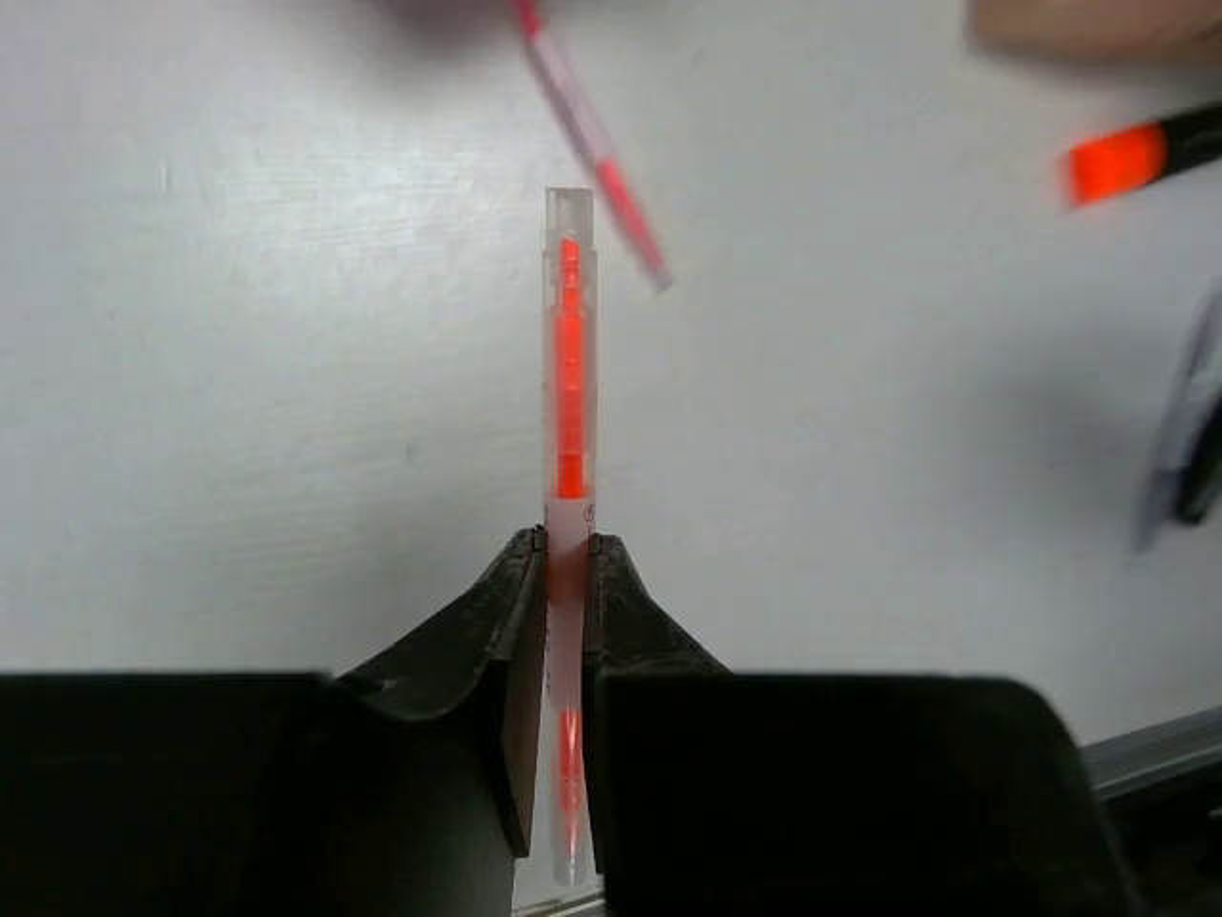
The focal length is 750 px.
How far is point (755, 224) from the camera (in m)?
0.302
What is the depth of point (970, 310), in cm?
33.5
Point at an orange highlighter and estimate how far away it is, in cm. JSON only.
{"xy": [1117, 163], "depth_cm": 32.8}
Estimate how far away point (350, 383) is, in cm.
27.1
